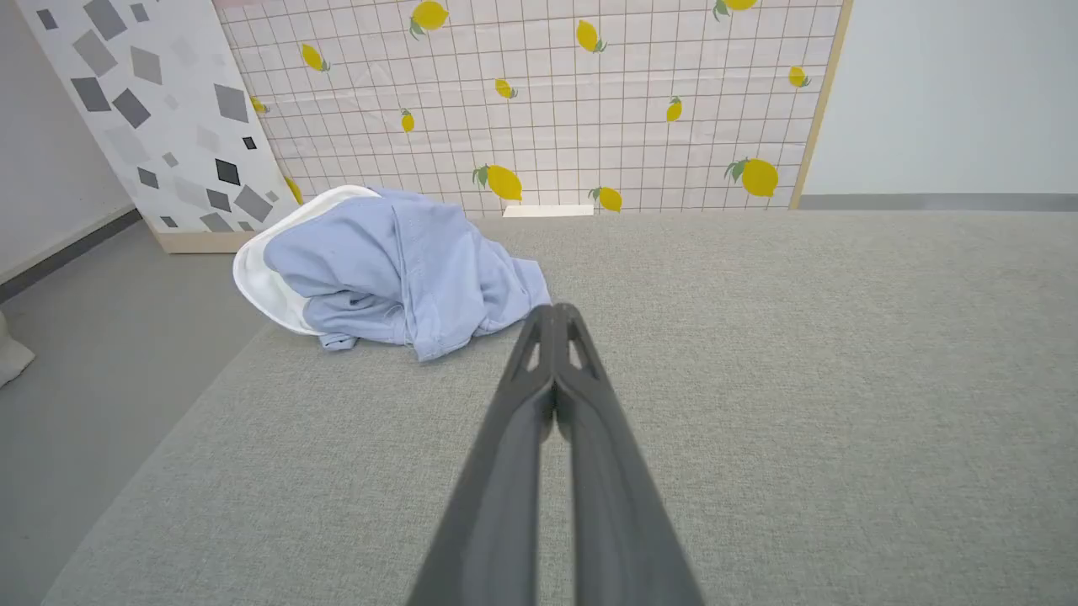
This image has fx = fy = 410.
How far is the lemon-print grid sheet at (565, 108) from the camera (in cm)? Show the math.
True size ≈ 123.3 cm
Endpoints: (256, 108), (816, 108)
Apparent size = 816 - 256 = 560 px
Depth = focal length · true size / apparent size = 410 · 123.3 / 560 = 90.3 cm
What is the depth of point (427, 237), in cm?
33.4
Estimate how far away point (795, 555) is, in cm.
19.0
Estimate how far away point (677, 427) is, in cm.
24.5
